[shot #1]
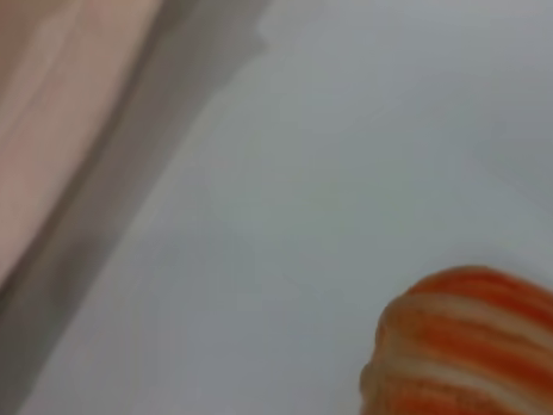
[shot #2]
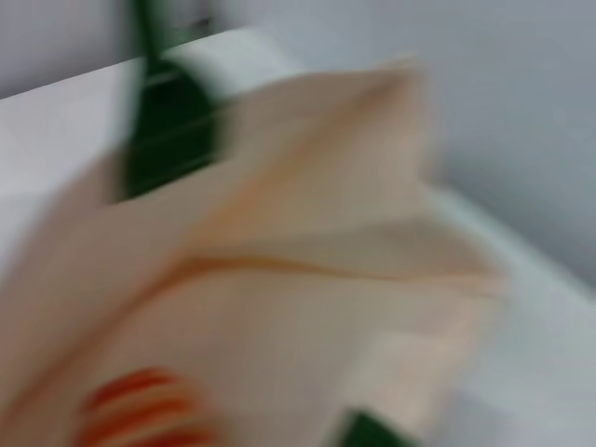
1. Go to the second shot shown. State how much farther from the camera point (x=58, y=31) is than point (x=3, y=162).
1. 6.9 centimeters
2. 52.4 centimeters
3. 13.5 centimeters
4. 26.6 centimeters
3. 13.5 centimeters
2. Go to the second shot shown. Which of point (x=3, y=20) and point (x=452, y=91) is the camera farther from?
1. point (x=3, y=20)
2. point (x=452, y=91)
1. point (x=3, y=20)
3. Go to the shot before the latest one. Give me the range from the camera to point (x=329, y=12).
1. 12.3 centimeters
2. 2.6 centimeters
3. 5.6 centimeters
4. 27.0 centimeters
4. 27.0 centimeters
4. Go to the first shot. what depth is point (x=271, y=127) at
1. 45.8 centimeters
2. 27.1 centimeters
2. 27.1 centimeters
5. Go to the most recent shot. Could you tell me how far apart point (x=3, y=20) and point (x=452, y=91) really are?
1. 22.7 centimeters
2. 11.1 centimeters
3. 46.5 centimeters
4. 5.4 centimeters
3. 46.5 centimeters
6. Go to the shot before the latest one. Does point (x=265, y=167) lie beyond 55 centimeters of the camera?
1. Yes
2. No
2. No
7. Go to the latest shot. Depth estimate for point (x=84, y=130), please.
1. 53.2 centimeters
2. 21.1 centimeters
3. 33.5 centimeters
1. 53.2 centimeters
